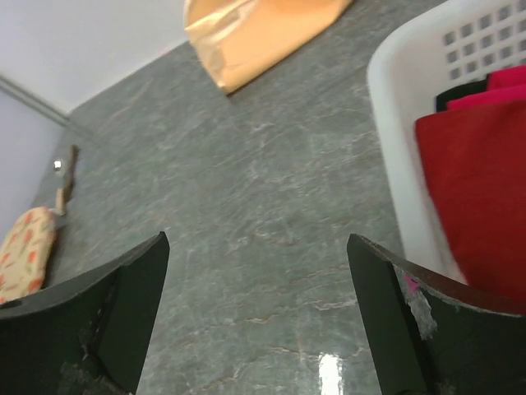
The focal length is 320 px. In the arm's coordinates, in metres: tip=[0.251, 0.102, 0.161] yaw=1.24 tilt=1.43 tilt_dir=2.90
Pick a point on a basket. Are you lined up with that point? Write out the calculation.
Basket: pixel (463, 40)
Where the gripper would land if lowered vertically: (360, 305)
Error right in the picture ≈ 0.121 m
Error up in the picture ≈ 0.139 m
Picture right, in the arm's axes = (cos(yaw), sin(yaw)) = (cos(1.24), sin(1.24)) = (0.325, 0.946)
Picture up, in the arm's axes = (-sin(yaw), cos(yaw)) = (-0.946, 0.325)
Move = error right × picture right + error up × picture up = 0.121 × (0.325, 0.946) + 0.139 × (-0.946, 0.325) = (-0.092, 0.160) m
New position = tip + move = (0.251, 0.102) + (-0.092, 0.160) = (0.159, 0.262) m
Length of the move = √((-0.092)² + 0.160²) = 0.185 m
Lined up (within 0.02 m)? 0.185 ≥ 0.02, so no
